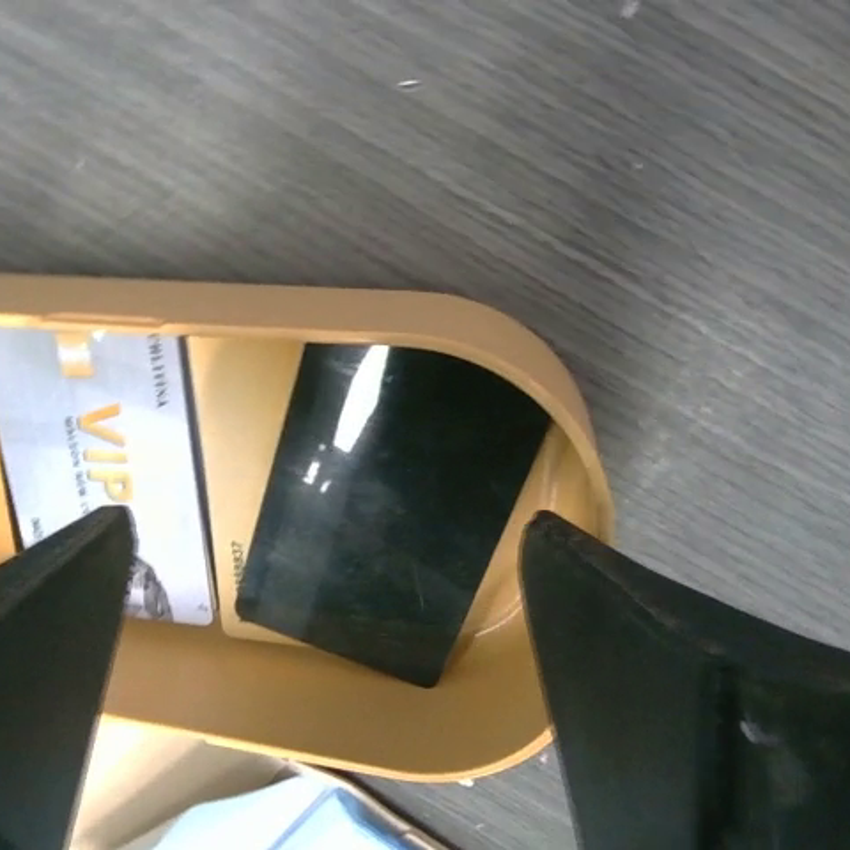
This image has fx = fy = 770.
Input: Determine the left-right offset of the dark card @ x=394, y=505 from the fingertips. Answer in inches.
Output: right 0.6
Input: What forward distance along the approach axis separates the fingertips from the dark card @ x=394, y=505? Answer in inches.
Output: 0.7
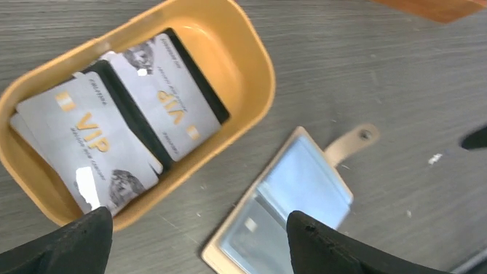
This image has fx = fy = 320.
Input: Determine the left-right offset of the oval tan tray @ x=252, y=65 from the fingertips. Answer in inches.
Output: right 1.6
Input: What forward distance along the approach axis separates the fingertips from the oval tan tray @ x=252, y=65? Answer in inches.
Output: 5.7
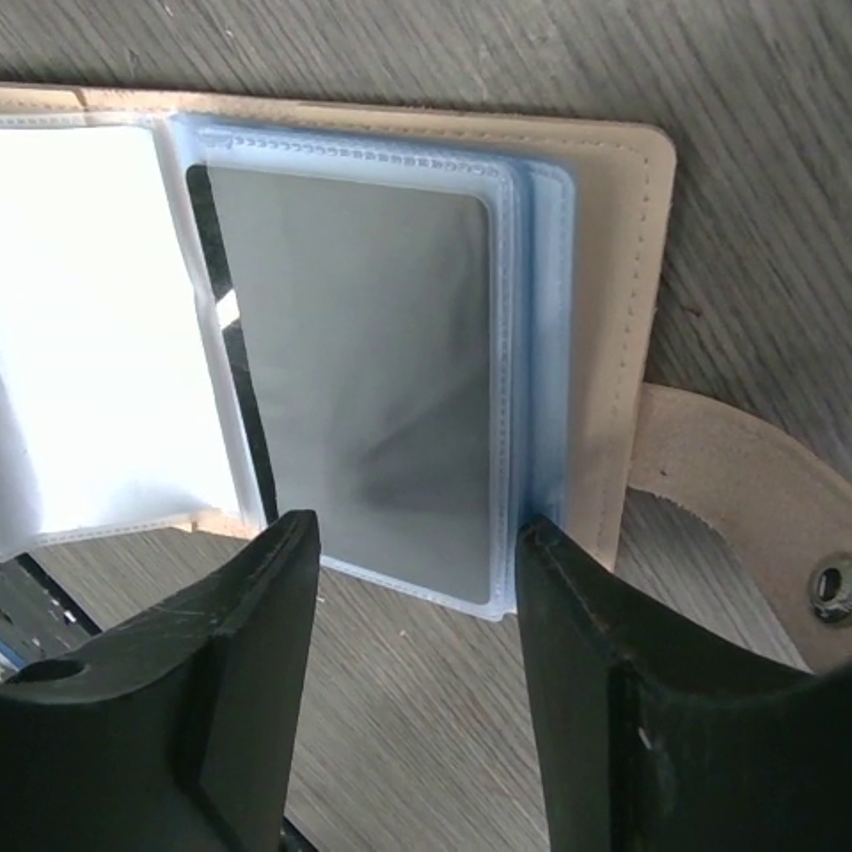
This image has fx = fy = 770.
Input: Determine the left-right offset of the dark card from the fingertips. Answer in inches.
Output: left 0.3
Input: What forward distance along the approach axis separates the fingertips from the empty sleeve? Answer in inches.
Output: 1.3
